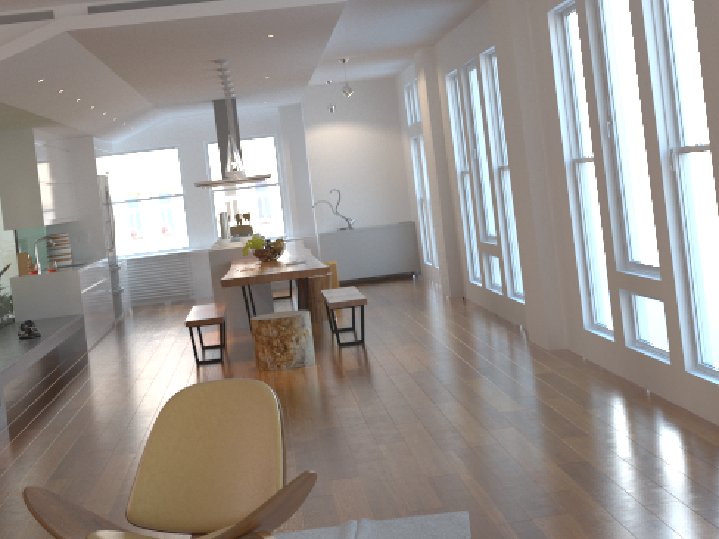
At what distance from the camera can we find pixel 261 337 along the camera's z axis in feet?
33.0

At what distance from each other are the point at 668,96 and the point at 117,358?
22.8 ft

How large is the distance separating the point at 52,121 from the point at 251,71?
1949 mm

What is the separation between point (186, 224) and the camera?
18283 millimetres

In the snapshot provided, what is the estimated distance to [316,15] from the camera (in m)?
8.86

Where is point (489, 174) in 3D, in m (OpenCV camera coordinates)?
(1.15, -0.84, 11.49)

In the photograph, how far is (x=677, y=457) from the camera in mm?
5763

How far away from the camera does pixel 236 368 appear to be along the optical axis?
10418mm

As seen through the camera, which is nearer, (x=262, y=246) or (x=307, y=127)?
(x=262, y=246)

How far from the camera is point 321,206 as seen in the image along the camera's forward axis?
17.8 m

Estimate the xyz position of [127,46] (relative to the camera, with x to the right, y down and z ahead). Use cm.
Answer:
(-168, -161, 938)

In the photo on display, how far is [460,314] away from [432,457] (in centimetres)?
606

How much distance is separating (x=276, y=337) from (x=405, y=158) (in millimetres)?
8016

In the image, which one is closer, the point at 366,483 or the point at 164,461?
the point at 164,461

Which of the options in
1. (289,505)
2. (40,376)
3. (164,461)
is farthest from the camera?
(40,376)

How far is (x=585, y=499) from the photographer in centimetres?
525

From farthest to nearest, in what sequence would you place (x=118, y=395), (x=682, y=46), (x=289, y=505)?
(x=118, y=395) → (x=682, y=46) → (x=289, y=505)

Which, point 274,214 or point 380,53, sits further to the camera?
point 274,214

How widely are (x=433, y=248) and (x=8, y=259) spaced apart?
532cm

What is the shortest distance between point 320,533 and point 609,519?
44.3 inches

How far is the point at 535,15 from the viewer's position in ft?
29.3

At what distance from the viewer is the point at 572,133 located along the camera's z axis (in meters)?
8.63

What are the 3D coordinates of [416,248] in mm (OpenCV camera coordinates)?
(761, -290, 17512)
